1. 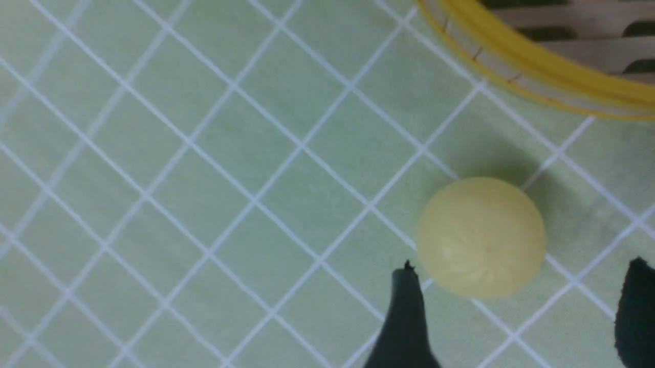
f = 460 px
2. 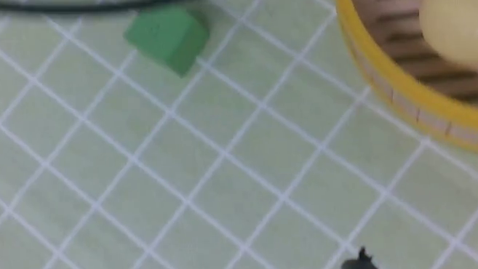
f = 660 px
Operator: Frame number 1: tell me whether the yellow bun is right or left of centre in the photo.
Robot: right
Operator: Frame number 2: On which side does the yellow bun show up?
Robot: right
